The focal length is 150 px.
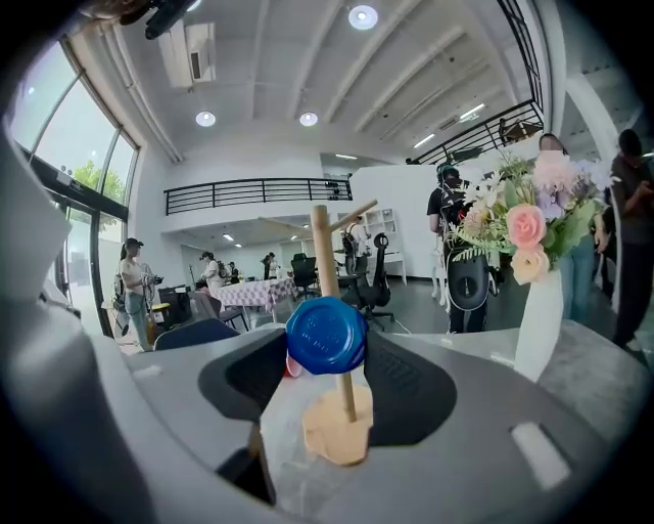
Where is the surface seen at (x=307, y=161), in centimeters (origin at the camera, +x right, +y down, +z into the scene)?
(-72.9, -330.1, 494.5)

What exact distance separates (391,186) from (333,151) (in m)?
3.15

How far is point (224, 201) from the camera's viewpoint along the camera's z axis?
387.1cm

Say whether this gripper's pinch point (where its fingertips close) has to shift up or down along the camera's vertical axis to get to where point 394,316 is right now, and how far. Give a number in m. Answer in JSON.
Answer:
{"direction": "down", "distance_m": 0.814}

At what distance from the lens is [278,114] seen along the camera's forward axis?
4179mm

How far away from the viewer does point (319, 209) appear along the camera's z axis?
0.17 metres

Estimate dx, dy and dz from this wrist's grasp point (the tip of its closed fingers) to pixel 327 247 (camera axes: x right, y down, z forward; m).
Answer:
(0.007, -0.061, 0.068)

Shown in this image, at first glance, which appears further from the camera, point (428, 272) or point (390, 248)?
point (390, 248)

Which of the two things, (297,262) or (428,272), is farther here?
(297,262)

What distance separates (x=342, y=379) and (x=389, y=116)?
7709mm

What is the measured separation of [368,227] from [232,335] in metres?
3.80

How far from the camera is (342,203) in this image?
5189mm

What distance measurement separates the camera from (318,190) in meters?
5.11

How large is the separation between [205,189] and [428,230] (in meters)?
6.00

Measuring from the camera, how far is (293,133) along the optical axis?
470.8 centimetres

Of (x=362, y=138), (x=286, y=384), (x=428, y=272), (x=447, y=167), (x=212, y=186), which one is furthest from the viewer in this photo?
(x=362, y=138)

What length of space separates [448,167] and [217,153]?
19.077 feet

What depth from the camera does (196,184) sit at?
3.51 metres

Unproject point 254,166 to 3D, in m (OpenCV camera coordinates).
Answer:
(-2.297, -2.784, 4.215)

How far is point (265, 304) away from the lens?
1796 millimetres

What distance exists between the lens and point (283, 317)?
8.468ft

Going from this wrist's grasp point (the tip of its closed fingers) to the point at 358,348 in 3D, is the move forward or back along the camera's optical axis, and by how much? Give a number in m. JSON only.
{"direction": "back", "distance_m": 0.023}

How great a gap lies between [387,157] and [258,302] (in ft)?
25.98

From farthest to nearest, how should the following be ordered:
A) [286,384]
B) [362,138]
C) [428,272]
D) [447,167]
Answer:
[362,138] > [428,272] > [447,167] > [286,384]

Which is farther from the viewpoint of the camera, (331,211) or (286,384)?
(331,211)

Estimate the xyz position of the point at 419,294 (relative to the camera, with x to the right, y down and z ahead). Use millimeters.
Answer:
(1718, 745, 2584)

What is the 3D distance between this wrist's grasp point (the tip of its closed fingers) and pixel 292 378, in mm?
329
